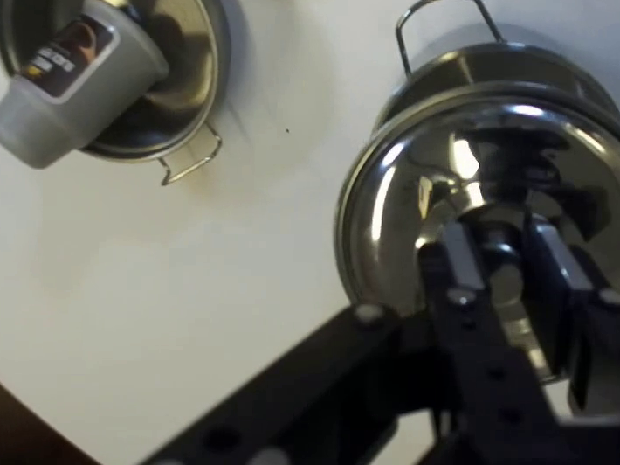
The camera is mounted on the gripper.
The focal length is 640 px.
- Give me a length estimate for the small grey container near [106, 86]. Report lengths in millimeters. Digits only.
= 73
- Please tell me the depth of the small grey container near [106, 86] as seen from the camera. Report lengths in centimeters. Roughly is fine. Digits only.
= 27
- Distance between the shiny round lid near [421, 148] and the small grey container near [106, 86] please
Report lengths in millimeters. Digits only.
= 154
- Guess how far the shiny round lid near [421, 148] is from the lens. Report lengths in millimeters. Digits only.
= 184
